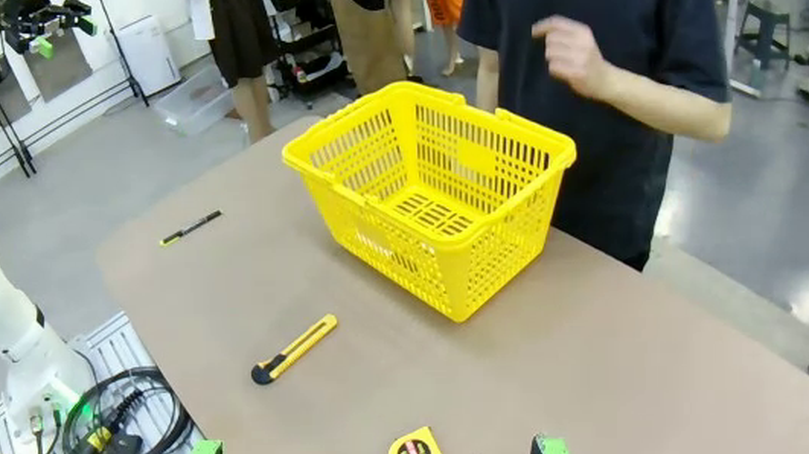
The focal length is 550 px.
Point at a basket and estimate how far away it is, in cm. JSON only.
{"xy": [436, 188], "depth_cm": 92.9}
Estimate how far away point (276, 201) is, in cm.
102.3
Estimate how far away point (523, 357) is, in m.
0.69
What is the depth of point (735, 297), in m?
1.76
